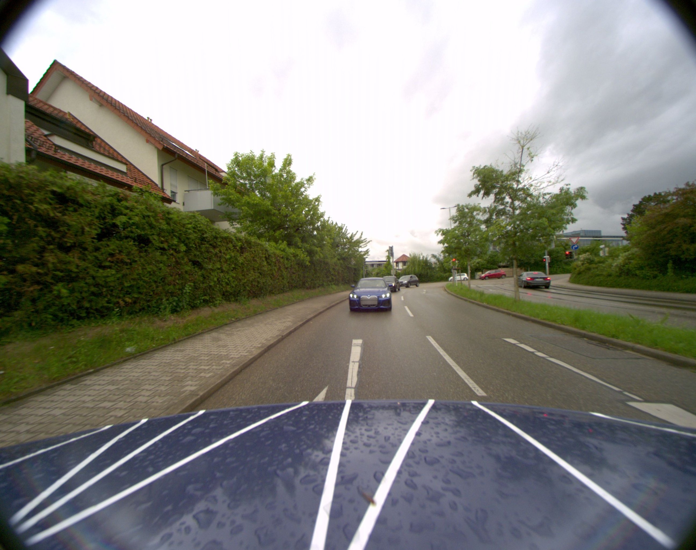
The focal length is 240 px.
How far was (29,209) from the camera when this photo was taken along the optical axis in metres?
3.65

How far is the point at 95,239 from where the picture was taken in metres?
4.53

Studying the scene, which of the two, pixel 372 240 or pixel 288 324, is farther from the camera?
pixel 372 240

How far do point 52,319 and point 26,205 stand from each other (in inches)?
72.3

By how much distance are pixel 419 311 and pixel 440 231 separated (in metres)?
8.40

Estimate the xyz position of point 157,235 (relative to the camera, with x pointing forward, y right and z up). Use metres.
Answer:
(5.85, -4.59, 1.00)

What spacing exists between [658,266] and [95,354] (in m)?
25.5

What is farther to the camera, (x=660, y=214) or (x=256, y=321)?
(x=660, y=214)

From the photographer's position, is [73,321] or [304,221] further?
[304,221]

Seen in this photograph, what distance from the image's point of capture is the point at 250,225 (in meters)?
14.3

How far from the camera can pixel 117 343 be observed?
4675 millimetres

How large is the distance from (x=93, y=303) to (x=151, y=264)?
4.26 feet

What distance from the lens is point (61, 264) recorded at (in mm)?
4178

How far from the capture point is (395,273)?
4897 cm

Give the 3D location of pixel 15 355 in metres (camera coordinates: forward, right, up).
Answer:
(3.58, -4.90, -1.15)

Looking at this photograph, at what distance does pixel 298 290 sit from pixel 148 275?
1103 centimetres

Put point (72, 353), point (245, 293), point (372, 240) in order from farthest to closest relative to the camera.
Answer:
point (372, 240)
point (245, 293)
point (72, 353)

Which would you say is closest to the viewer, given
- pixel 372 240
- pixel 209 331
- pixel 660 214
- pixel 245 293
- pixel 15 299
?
pixel 15 299

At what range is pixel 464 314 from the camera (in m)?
9.62

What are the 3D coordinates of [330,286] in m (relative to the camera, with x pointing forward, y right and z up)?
(22.67, -1.77, -0.78)

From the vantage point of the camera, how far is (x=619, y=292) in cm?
1504

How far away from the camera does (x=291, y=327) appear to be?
7.75m

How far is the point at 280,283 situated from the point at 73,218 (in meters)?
8.97
